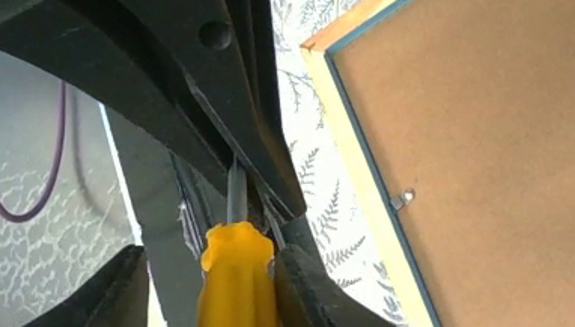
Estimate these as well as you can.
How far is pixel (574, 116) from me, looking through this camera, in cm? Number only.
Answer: 36.4
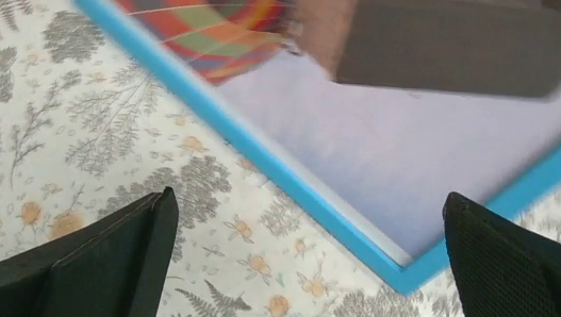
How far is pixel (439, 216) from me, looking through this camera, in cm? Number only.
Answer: 36.1
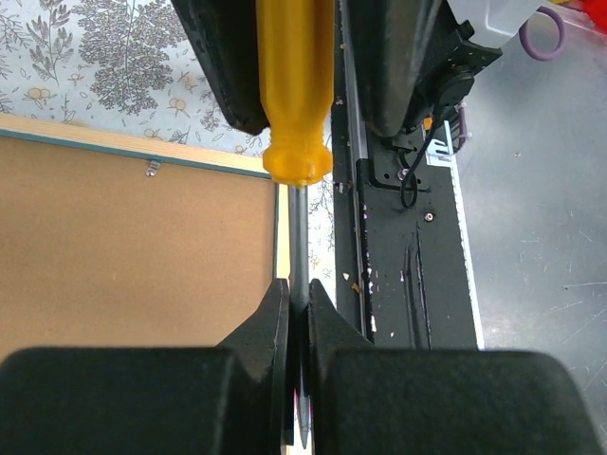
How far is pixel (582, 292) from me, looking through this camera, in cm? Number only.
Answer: 48.9
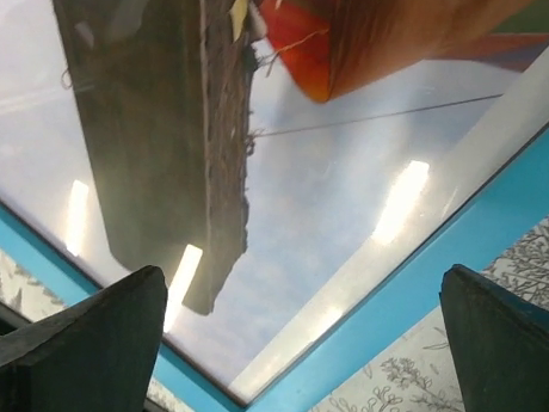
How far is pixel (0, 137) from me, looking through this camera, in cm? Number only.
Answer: 26.7
